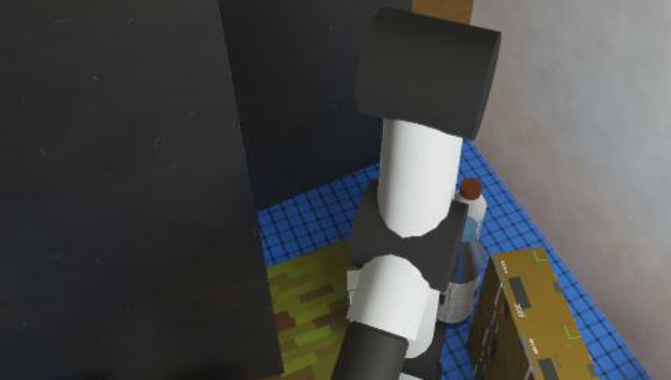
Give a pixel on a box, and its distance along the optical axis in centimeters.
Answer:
(527, 358), 59.7 centimeters

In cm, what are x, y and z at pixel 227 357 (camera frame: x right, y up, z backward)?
(-12.2, -19.1, -75.6)

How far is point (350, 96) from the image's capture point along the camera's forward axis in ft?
2.972

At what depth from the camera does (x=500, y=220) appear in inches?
38.11

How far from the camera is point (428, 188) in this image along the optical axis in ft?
1.315

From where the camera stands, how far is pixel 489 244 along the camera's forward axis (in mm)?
938

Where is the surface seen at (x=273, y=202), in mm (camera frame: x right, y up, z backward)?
(-92, -18, -987)

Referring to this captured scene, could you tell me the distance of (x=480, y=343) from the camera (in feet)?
2.483

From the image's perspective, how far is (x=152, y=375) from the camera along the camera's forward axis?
29.39 inches

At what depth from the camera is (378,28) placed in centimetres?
35.3

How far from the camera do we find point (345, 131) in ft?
3.122
